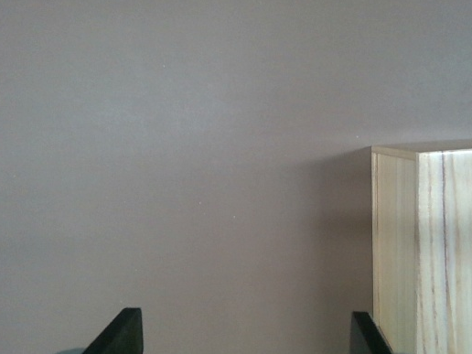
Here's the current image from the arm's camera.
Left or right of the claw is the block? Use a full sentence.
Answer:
To center on the block, the arm must translate right.
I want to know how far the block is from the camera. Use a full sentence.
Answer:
Measured from the camera, the block is 16 inches away.
